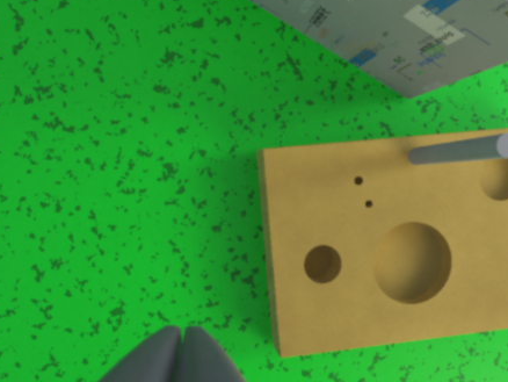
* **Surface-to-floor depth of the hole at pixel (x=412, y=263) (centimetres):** 0.9
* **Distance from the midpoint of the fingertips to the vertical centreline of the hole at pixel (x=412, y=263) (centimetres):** 12.7
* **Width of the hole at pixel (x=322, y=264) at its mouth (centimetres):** 2.1
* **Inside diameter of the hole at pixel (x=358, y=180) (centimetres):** 0.5
